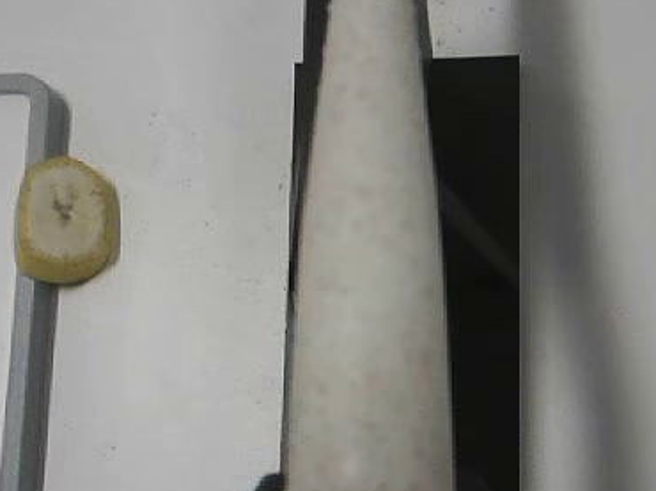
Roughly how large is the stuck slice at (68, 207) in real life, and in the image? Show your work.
True size ≈ 4.5 cm
Opposite edges: (68, 156), (68, 282)
Size in the image = 282 - 156 = 126 px
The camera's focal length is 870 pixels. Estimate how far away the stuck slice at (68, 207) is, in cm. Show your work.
Distance = focal length · true size / size in the image = 870 · 4.5 / 126 = 31.1 cm
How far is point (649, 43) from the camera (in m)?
0.300
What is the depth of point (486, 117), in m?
0.299
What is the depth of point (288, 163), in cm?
31.0
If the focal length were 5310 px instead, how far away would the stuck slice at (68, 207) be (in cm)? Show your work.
Distance = focal length · true size / size in the image = 5310 · 4.5 / 126 = 189.6 cm
